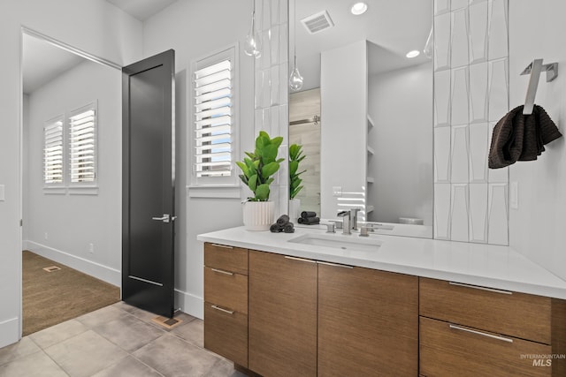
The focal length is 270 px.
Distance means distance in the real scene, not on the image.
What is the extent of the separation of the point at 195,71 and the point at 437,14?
1983 mm

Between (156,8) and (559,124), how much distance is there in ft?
11.1

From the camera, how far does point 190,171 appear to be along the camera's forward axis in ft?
8.44

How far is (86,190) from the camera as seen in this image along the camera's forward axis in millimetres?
3627

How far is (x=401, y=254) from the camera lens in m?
1.20

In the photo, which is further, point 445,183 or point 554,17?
point 445,183

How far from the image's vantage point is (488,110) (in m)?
1.41

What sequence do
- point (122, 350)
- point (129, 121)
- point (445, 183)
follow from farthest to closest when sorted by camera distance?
point (129, 121), point (122, 350), point (445, 183)

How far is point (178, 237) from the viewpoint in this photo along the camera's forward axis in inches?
105

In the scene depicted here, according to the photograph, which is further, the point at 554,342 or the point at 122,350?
the point at 122,350

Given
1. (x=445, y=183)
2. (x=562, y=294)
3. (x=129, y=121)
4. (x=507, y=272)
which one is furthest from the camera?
(x=129, y=121)

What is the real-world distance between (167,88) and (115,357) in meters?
2.21

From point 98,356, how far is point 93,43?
9.06 ft

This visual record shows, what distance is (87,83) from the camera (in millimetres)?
3672

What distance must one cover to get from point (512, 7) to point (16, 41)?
11.0 feet

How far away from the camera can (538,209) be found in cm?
107

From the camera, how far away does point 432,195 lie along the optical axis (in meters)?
1.56

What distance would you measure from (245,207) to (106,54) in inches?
89.8

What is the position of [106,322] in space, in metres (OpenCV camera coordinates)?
(-1.58, 1.20, 2.37)

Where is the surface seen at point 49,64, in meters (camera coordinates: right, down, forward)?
(-3.45, -1.83, 3.93)

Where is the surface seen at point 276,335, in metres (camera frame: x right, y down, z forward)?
(-0.03, 0.77, 1.39)

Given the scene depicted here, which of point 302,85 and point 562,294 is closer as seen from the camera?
point 562,294

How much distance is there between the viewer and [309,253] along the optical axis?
1.27 m
